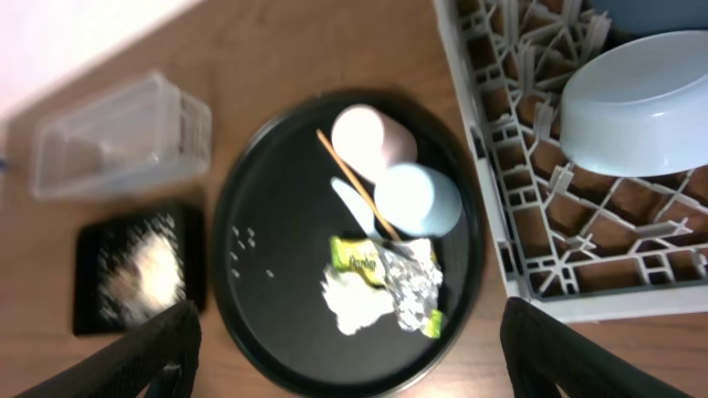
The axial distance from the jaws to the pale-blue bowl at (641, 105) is 16.4 cm.
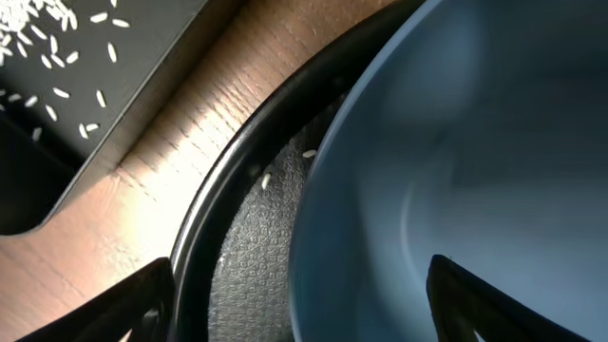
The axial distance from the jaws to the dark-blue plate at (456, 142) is 3.4 cm.
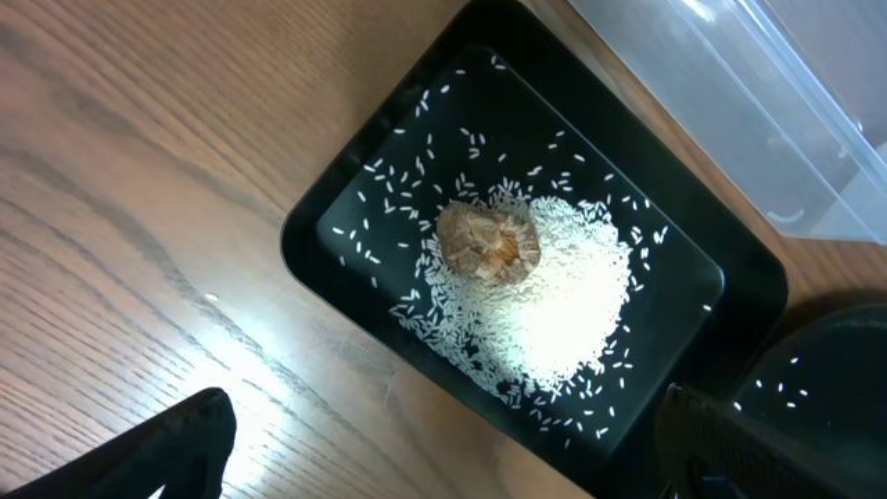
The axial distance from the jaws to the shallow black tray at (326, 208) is 17.2 cm.
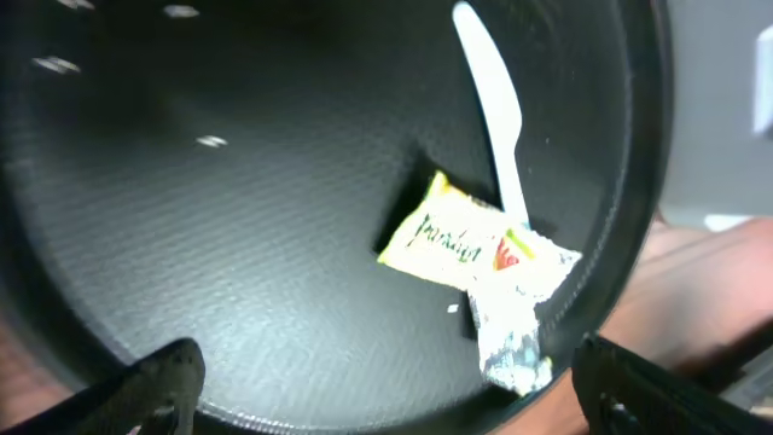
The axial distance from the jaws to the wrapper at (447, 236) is 11.9 cm.
